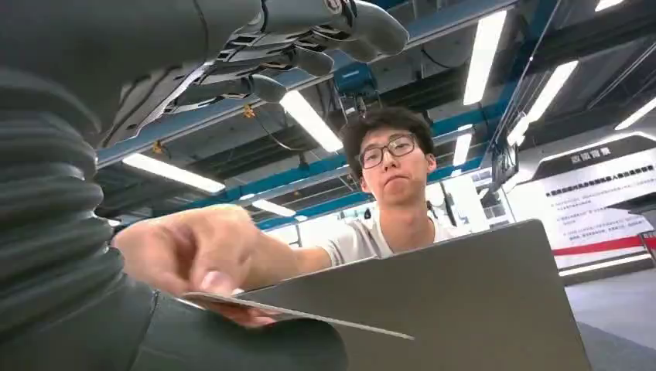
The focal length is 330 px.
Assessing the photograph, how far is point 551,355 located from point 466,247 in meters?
0.10

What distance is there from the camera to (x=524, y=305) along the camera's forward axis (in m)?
0.26

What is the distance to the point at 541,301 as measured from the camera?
258 mm

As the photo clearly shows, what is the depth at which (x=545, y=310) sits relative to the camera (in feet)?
0.84

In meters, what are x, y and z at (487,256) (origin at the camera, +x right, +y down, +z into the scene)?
(0.127, 0.057, 0.271)

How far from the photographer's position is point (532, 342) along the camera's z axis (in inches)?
10.14

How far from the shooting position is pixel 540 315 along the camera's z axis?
25.7cm

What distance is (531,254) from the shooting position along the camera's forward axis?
0.26m

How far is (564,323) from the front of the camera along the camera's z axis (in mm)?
251

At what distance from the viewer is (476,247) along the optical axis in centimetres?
27.4

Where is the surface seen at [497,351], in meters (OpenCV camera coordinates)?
(0.132, 0.133, 0.265)

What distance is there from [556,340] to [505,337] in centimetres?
3.6

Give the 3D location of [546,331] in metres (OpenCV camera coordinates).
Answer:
(0.166, 0.112, 0.255)

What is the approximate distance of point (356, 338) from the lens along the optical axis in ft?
0.97
